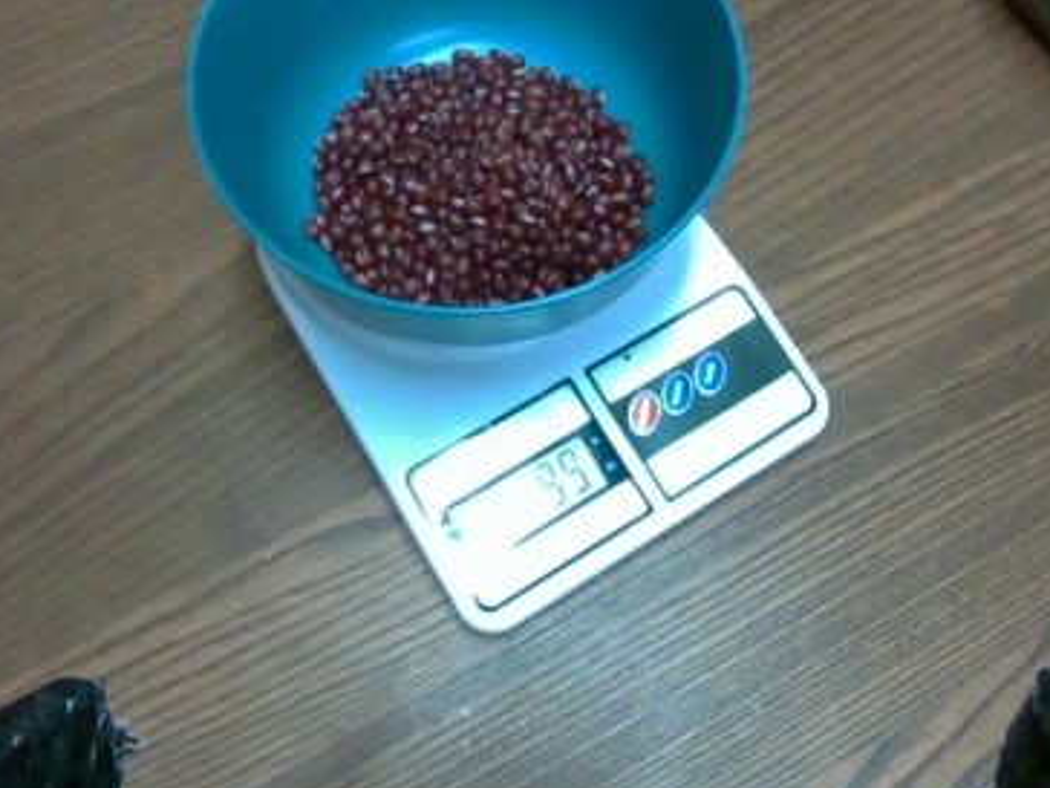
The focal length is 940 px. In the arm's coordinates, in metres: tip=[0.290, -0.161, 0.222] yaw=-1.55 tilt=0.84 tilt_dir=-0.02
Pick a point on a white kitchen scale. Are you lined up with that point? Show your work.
White kitchen scale: pixel (555, 443)
Going straight down, the gripper lands at: (539, 768)
Gap right in the image ~ 0.003 m
Gap up in the image ~ 0.106 m
Image right, in the arm's axes = (cos(yaw), sin(yaw)) = (cos(-1.55), sin(-1.55)) = (0.021, -1.000)
Image up, in the arm's axes = (-sin(yaw), cos(yaw)) = (1.000, 0.021)
Move = gap right * image right + gap up * image up = 0.003 * (0.021, -1.000) + 0.106 * (1.000, 0.021) = (0.106, -0.001) m
Goal = tip + move = (0.290, -0.161) + (0.106, -0.001) = (0.396, -0.162) m
Length of the move = sqrt(0.106**2 + (-0.001)**2) = 0.106 m
Lined up (within 0.02 m)? 0.106 >= 0.02, so no
